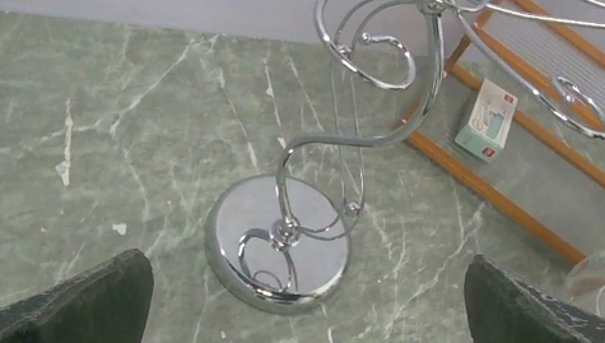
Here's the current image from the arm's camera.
Is the spot at pixel [359, 55] or is the spot at pixel [451, 221] the farther one from the camera? Answer: The spot at pixel [359, 55], it's more distant.
Distance from the spot at pixel [359, 55] to the spot at pixel [413, 18]? No need to be exact. Answer: My estimate is 9 centimeters.
Is the separation between the spot at pixel [336, 63] and the camera under 45 centimeters? Answer: No.
How far does the spot at pixel [405, 21] lie from the point of view of this shot? No need to be exact. Answer: The depth is 75 centimeters.
Looking at this photo, what's the depth of the spot at pixel [5, 180]? No need to be exact. Answer: 50 centimeters, roughly.
Would you say the spot at pixel [413, 18] sits under 100 centimeters away from the camera? Answer: Yes.
